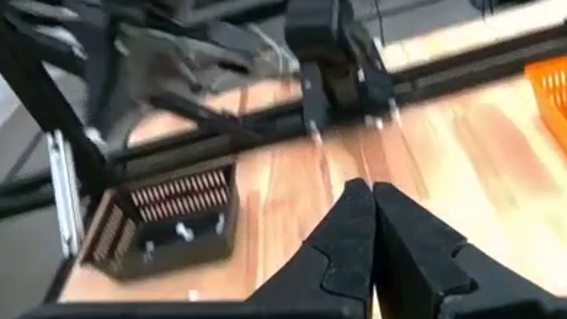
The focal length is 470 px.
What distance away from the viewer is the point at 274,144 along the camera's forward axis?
64.6cm

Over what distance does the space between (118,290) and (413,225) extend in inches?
19.95

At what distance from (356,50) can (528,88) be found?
0.731ft

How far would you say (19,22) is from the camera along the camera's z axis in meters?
0.549

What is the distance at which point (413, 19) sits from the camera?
2.674 m

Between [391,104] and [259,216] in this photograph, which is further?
[391,104]

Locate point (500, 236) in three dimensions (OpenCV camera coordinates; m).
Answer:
(0.198, 0.071, 0.417)

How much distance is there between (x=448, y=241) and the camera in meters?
0.073

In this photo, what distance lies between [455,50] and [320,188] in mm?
315

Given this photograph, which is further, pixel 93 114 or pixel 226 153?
pixel 226 153

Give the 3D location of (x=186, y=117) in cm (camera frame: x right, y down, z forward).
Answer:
(-12.3, -5.5, 62.0)

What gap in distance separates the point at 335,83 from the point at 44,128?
372mm

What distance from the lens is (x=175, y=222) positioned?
0.579m

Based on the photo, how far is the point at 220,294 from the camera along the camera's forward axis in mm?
479

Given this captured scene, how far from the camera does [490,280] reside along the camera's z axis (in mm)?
61

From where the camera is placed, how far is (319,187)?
0.552 m

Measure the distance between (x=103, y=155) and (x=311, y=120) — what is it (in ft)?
1.046

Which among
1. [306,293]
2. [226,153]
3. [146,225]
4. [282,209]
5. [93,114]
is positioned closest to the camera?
[306,293]

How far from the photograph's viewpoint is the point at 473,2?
2.588 m

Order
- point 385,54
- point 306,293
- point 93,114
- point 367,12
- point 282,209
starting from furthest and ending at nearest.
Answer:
point 367,12 > point 385,54 > point 282,209 > point 93,114 > point 306,293

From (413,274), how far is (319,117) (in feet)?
1.824

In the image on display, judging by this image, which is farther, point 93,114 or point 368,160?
point 368,160

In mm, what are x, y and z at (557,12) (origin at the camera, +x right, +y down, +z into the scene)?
(414, -221, 656)
